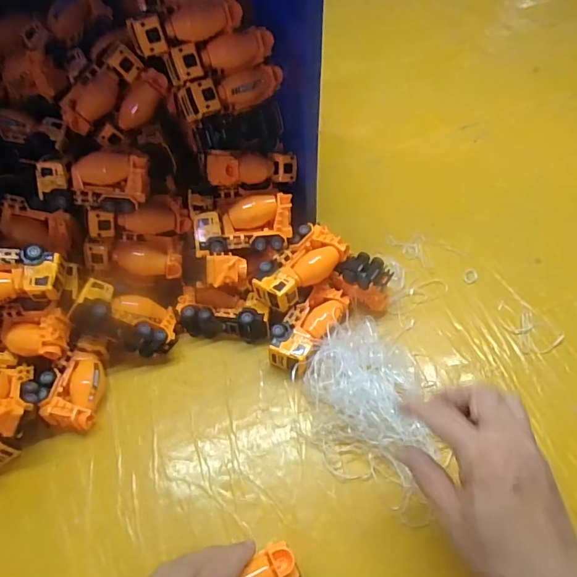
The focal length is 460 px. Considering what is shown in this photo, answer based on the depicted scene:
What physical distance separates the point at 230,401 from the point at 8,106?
41.6 centimetres

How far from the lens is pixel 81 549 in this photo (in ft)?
1.27

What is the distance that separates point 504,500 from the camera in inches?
10.81

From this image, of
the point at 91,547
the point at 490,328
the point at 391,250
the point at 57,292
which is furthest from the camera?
the point at 391,250

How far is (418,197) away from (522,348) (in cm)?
24.4

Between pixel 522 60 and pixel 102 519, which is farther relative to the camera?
pixel 522 60

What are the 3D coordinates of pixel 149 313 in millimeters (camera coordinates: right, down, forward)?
(-146, 26, 481)

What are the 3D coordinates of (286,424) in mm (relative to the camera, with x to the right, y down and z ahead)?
(-1, 131, 441)

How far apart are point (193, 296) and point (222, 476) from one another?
19.1 cm

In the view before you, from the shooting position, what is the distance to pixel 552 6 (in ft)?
3.20

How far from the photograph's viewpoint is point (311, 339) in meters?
0.47

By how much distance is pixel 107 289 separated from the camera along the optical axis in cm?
45.6

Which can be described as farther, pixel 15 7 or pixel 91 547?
pixel 15 7

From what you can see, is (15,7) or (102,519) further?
(15,7)

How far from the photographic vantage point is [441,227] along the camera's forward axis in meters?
0.59

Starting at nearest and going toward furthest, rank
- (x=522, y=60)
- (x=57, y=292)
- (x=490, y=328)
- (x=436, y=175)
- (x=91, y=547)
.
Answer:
1. (x=91, y=547)
2. (x=57, y=292)
3. (x=490, y=328)
4. (x=436, y=175)
5. (x=522, y=60)

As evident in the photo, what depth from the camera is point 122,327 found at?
1.475ft

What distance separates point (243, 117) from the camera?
0.52 metres

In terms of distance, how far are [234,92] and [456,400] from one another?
0.37m

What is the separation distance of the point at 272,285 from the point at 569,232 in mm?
402

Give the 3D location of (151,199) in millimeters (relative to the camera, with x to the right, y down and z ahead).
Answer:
(-146, -95, 483)

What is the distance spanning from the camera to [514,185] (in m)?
0.64

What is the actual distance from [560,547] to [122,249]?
17.63 inches
